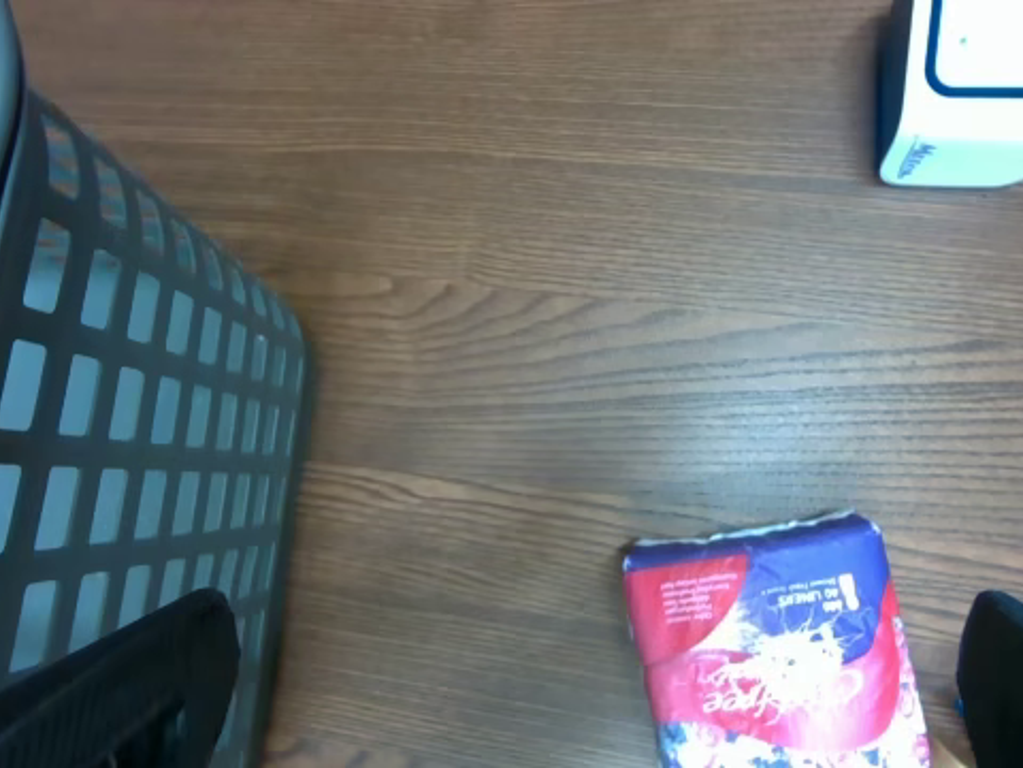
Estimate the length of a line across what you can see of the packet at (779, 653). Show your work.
True size ≈ 13.0 cm
Edges: (644, 673), (903, 636)
Size in pixels = √((903 - 644)² + (673 - 636)²) = 262 px
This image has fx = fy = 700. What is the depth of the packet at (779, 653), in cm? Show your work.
Depth = focal length × true size / size in pixels = 700 × 13.0 / 262 = 34.7 cm
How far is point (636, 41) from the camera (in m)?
0.463
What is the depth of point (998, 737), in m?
0.081
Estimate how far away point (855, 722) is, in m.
0.332
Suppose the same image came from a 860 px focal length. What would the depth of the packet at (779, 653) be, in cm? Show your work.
Depth = focal length × true size / size in pixels = 860 × 13.0 / 262 = 42.7 cm
